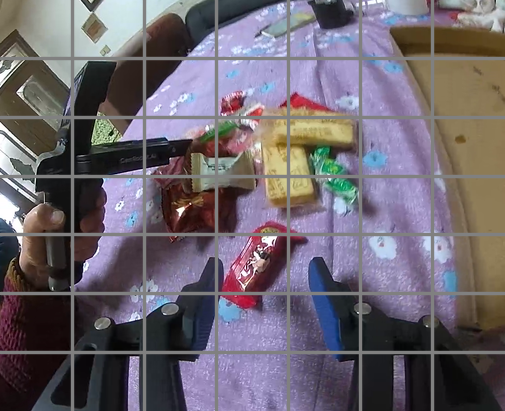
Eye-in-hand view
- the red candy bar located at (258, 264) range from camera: 0.151 meters.
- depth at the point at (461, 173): 0.119 meters.
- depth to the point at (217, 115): 0.304 meters.
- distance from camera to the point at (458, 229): 0.094 meters.
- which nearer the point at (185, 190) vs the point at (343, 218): The point at (343, 218).
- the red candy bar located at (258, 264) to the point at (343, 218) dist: 0.066 meters.
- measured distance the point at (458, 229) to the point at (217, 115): 0.299 meters.
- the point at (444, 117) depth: 0.145 meters.
